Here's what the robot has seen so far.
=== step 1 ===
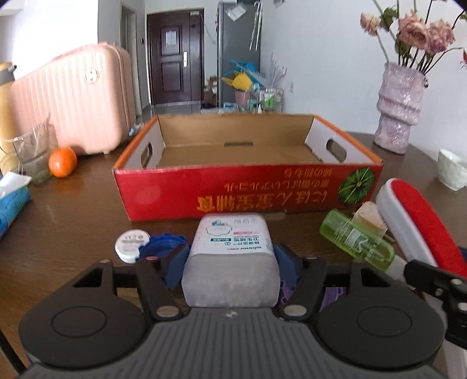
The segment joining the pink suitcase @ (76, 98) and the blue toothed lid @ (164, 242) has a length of 36 cm.
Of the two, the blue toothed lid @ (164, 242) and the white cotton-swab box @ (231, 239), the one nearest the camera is the white cotton-swab box.
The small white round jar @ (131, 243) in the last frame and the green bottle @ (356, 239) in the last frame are 23 cm apart.
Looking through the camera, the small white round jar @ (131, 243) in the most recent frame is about 20 cm away.
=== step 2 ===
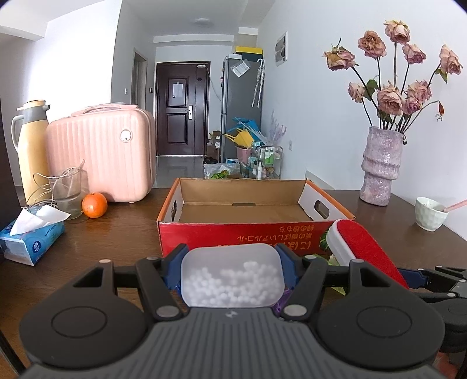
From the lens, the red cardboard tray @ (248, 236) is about 32 cm away.
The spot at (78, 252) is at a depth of 31 cm.
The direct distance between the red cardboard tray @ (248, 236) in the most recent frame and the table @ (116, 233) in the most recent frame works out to 26 cm.
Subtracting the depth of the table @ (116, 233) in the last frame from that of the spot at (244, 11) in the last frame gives 196 cm.
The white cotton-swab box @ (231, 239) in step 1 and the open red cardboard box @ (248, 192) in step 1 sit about 9 cm from each other.
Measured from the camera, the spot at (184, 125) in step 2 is 451 cm away.
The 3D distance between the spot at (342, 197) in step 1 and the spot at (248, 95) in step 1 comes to 218 cm.
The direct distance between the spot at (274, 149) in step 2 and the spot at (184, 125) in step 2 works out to 304 cm.
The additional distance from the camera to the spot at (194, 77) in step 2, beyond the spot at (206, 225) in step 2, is 385 cm.
